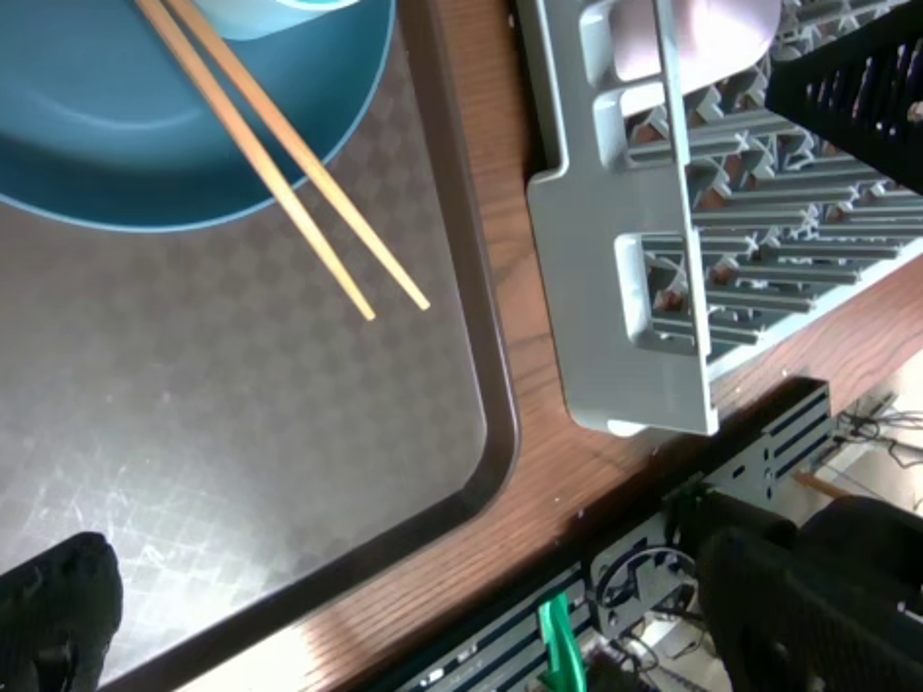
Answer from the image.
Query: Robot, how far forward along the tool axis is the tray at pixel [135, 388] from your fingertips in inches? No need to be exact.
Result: approximately 7 inches
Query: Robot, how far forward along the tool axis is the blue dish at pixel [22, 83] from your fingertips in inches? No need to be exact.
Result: approximately 7 inches
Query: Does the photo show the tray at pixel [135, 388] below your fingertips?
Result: no
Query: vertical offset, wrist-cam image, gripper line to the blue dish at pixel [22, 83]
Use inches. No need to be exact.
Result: up: 2 inches
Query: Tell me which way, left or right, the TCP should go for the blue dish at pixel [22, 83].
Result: left
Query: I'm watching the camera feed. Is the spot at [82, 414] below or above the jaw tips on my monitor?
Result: above
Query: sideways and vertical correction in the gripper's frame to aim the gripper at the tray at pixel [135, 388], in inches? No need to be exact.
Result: left: 5 inches, down: 3 inches
